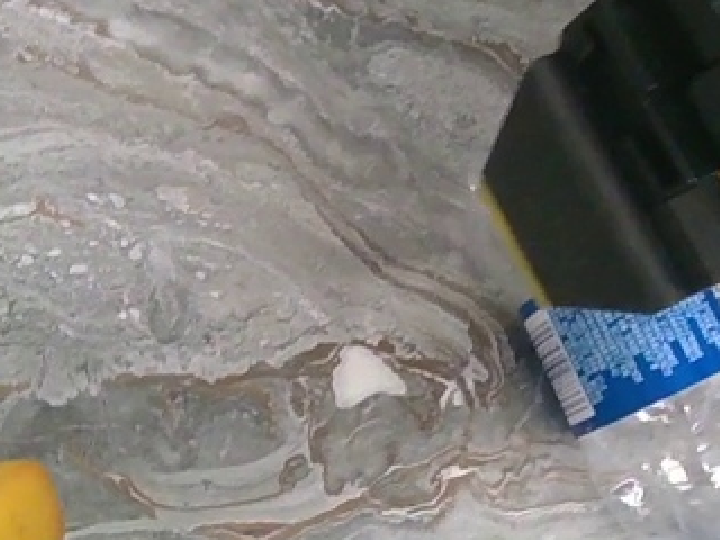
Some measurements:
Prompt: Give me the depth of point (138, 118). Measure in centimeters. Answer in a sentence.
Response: From the lens, point (138, 118) is about 27.4 centimeters away.

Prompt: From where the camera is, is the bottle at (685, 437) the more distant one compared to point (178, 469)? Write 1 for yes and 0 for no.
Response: 1

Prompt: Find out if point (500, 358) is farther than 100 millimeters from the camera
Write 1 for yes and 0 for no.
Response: 1

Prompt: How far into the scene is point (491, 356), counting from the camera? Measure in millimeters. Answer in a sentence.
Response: The distance between the lens and point (491, 356) is 276 millimeters.

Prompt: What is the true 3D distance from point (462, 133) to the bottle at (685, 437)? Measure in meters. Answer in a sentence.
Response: As the crow flies, point (462, 133) to the bottle at (685, 437) is 0.129 meters.

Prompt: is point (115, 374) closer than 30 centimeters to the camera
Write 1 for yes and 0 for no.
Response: 1

